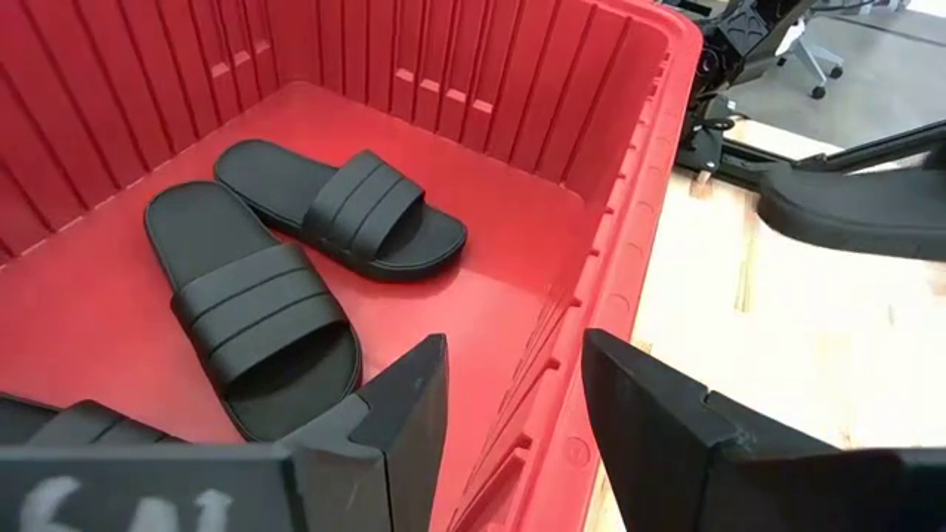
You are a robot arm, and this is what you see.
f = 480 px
Which side of the image centre is crowded by the black slide at (254, 303), right or left? left
Suppose the picture is rotated 360 degrees. Which side of the gripper would the black slide at (254, 303) then be on, left or right? left
If grasping right here misses the strap at (362, 201), was the gripper too far to the right or left in the camera view? right
